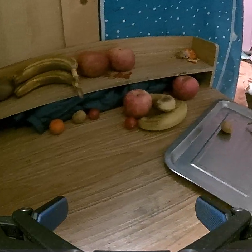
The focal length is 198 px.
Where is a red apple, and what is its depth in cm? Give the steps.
Location: (138, 102)
Edges: (123, 100), (151, 107)
Size in pixels = √((151 − 123)² + (107 − 100)²) = 29 px
Actual size ≈ 5.9 cm
Depth = focal length × actual size ÷ size in pixels = 198 × 5.9 ÷ 29 = 40.3 cm
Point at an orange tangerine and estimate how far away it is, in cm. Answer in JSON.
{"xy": [56, 126], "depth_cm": 37.3}
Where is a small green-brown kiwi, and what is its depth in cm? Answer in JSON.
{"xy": [79, 116], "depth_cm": 40.1}
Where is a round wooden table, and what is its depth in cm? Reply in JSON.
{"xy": [90, 169], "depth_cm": 32.2}
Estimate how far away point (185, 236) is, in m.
0.236
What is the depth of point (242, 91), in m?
1.181
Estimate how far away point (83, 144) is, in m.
0.365
